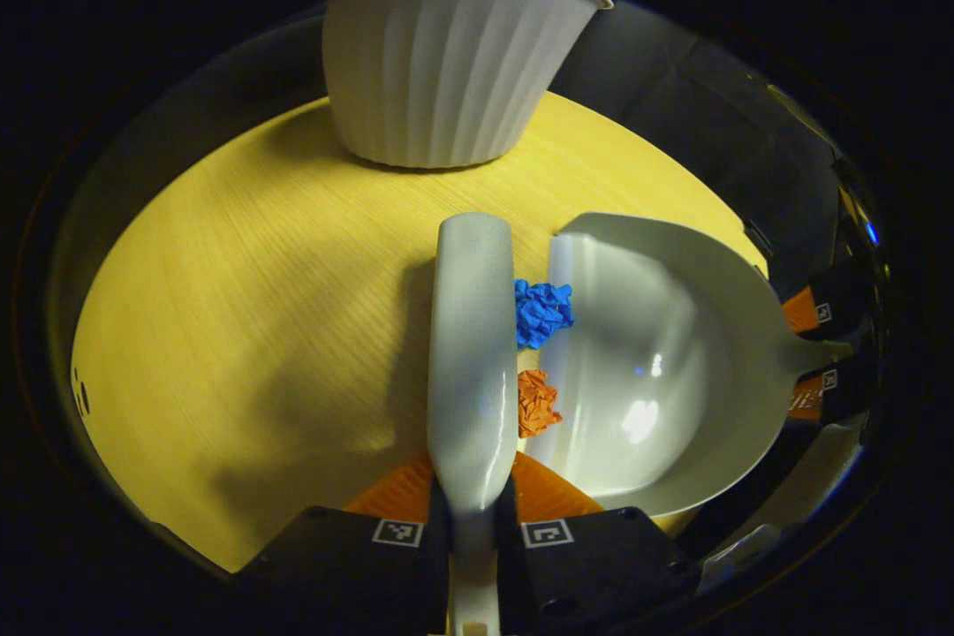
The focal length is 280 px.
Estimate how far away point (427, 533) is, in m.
0.067
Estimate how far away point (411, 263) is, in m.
0.178
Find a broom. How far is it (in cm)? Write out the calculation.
Position in the image: (474, 352)
Endpoints: (427, 424), (517, 424)
Size in pixels = 517 - 427 = 90 px
True size ≈ 3.6 cm
Depth = focal length × true size / size in pixels = 280 × 3.6 / 90 = 11.2 cm
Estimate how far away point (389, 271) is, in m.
0.175
